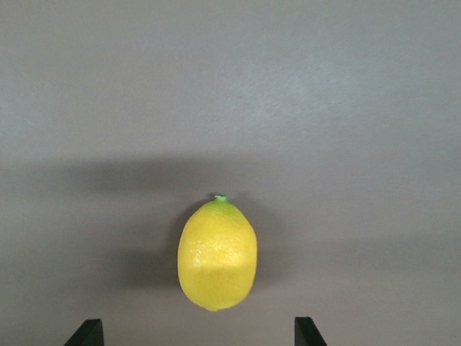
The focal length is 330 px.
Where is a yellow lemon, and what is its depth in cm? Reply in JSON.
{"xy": [217, 255], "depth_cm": 22.2}
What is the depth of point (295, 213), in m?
0.281
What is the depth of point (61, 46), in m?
0.257
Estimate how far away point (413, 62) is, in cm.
25.3
